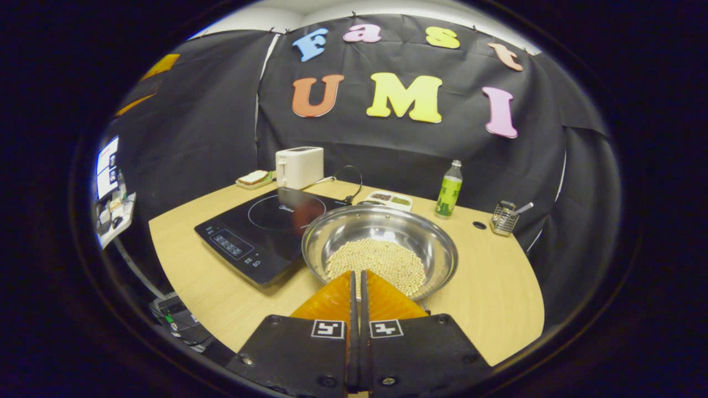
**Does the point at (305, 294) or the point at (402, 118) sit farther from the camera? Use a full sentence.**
Between the point at (402, 118) and the point at (305, 294), the one that lies farther from the camera is the point at (402, 118).

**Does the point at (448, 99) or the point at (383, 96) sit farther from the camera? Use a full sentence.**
Between the point at (383, 96) and the point at (448, 99), the one that lies farther from the camera is the point at (383, 96).

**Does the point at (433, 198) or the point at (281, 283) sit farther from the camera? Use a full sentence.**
Between the point at (281, 283) and the point at (433, 198), the one that lies farther from the camera is the point at (433, 198).

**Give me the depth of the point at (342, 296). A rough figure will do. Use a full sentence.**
By my estimate, the point at (342, 296) is 105 mm from the camera.

